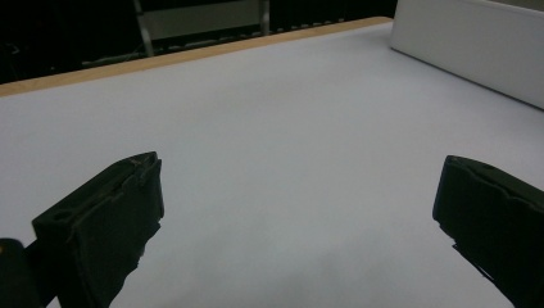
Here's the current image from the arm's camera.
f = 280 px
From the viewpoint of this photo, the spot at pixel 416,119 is 0.305 m away.
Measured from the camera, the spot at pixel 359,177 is 0.236 m away.
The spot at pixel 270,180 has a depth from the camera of 0.232 m.
